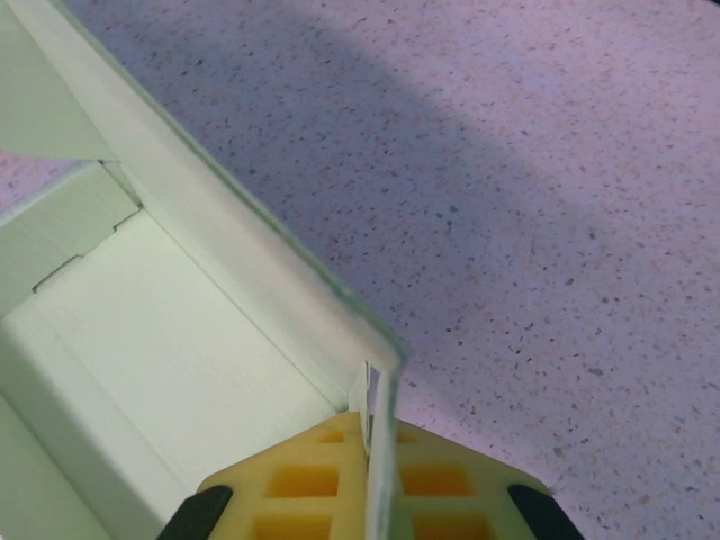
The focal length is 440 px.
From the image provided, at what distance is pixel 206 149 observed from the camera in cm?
23.9

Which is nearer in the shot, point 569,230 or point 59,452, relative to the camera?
point 59,452

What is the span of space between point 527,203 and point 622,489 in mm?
148

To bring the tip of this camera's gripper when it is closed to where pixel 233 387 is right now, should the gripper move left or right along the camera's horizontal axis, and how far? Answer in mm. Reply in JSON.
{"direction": "left", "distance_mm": 59}

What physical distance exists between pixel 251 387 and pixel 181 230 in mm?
78

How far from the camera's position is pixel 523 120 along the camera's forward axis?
0.858 ft

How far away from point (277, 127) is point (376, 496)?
222mm

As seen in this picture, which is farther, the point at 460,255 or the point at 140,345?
the point at 460,255

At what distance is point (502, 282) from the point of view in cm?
22.8

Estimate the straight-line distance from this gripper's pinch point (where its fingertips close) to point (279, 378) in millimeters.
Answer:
116

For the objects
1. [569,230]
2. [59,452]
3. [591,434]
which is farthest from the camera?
[569,230]

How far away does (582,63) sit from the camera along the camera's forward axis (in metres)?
0.280

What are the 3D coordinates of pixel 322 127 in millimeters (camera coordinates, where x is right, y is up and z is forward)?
(-22, 83, 248)

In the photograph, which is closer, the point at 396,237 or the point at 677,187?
the point at 396,237

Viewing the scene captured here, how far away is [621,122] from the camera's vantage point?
268mm

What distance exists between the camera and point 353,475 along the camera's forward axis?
0.067 metres

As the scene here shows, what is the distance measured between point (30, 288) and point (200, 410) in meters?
0.099

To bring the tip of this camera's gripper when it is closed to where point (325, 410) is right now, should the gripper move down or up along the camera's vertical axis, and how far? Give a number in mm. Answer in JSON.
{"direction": "down", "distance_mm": 27}

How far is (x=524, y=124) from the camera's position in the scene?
0.261 metres

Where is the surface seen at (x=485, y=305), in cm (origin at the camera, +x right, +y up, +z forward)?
(6.3, -1.6, 22.3)

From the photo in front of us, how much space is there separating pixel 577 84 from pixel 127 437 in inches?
12.41

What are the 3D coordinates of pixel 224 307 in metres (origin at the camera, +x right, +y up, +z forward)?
(-0.065, -0.016, 0.209)

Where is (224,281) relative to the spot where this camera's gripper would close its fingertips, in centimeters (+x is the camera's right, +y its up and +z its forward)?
(-6.6, 3.1, 11.3)

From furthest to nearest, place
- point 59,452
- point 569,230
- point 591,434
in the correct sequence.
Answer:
1. point 569,230
2. point 591,434
3. point 59,452

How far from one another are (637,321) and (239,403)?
0.667 ft

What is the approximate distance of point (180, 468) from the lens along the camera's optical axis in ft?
0.617

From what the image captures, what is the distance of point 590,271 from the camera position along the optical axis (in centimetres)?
23.4
